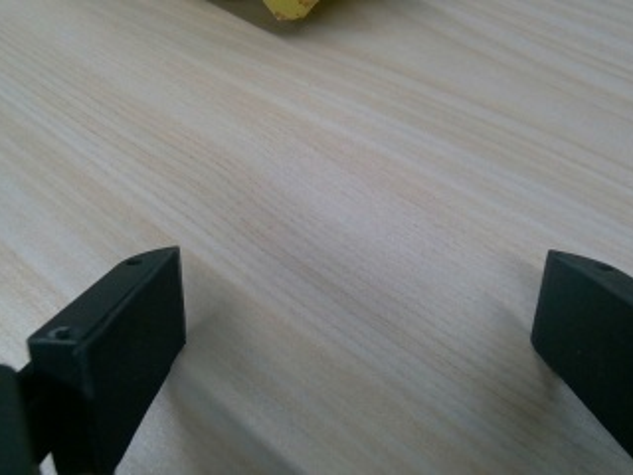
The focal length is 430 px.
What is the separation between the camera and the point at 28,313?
105mm

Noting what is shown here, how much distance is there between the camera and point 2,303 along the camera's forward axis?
106 millimetres

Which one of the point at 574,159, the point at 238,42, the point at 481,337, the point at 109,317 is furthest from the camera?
the point at 238,42

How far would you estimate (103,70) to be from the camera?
145mm

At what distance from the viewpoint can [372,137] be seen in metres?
0.132

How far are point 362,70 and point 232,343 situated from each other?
0.100 metres

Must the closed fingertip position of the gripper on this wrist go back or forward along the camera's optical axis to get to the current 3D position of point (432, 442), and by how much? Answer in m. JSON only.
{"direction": "back", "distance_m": 0.019}

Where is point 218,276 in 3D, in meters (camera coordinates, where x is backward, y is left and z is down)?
(-0.111, 0.025, 0.010)

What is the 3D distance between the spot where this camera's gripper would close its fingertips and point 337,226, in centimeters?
1.1

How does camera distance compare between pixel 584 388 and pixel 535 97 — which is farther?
pixel 535 97

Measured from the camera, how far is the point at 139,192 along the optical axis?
0.122 meters

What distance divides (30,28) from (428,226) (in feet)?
0.518

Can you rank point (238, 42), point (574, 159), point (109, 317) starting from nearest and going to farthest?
point (109, 317)
point (574, 159)
point (238, 42)

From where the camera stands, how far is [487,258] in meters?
0.114

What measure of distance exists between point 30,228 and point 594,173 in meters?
0.162

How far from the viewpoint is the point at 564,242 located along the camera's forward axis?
116 mm

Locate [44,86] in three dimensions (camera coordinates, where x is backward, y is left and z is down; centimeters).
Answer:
(-14.2, 9.1, -5.0)

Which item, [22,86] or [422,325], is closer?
[422,325]

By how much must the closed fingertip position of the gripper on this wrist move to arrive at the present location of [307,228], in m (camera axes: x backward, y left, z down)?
(-0.005, 0.011, -0.009)

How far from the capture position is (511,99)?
14.0 cm

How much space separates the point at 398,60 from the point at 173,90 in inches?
3.03

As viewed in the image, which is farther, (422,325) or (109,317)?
(422,325)

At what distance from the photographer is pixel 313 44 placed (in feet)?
0.499

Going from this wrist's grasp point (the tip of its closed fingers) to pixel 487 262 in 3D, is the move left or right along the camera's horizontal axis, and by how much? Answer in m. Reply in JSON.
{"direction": "right", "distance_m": 0.036}

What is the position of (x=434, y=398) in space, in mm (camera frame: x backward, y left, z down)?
(-98, -27, 37)

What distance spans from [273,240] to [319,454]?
0.053 meters
